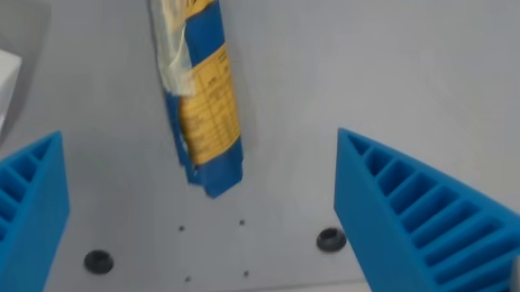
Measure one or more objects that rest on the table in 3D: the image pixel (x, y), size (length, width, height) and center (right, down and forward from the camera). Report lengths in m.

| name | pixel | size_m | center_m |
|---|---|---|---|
| yellow object | [209, 121] | [0.050, 0.029, 0.036] | [-0.027, -0.024, 0.350] |

